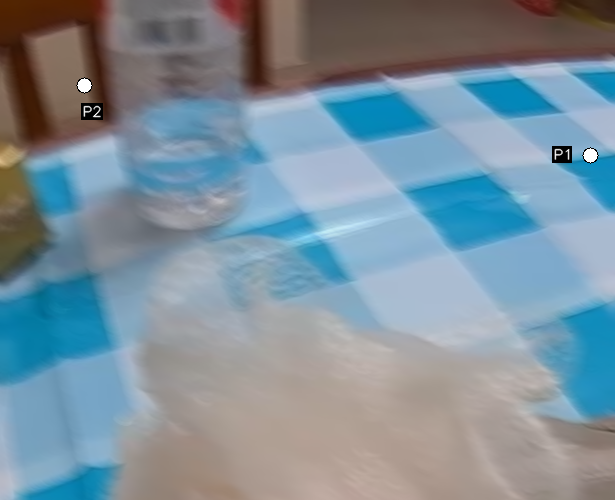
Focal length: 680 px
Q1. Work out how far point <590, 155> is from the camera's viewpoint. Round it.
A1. around 0.42 metres

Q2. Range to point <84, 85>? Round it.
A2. around 1.91 metres

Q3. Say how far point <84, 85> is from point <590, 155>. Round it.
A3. around 1.77 metres

